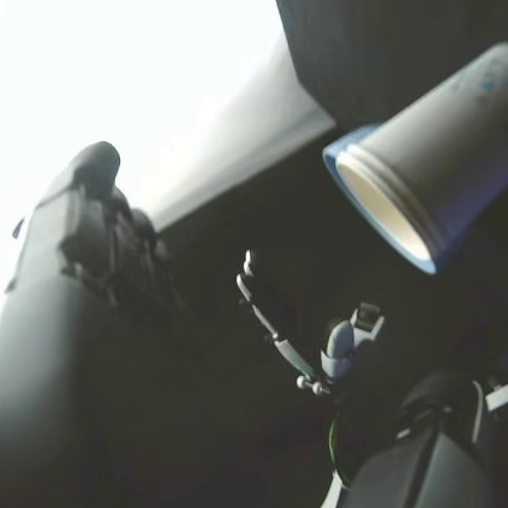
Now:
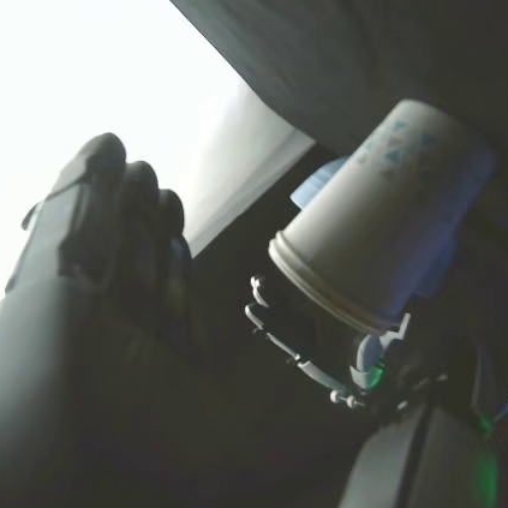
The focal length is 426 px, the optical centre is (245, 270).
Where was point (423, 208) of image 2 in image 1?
[506, 137]
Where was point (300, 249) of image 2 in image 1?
[386, 151]
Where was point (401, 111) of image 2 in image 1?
[497, 52]
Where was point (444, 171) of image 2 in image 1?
out of view
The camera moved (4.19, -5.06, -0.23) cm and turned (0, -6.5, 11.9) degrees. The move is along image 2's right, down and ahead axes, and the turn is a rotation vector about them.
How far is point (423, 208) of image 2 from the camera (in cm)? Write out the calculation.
Same point in image 1: (506, 137)
Lens distortion: too large to triangulate
Depth ~ 14.5 cm
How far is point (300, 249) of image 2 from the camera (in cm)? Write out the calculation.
Same point in image 1: (386, 151)
Lens distortion: small
Without the rotation = (386, 151) rotated by (0, 6.5, -11.9) degrees = (412, 113)
Shift in y = 113 - 249 = -136 px
Pixels from centre = 113 - 270 = -157 px
Depth = (focal length * move down - pixels from centre * move ahead) / shift = (426 * (-5.06) - (-157) * (-0.23)) / (-136) = (-2155.56 - 36.11) / (-136) = -2191.67 / (-136) = 16.1 cm
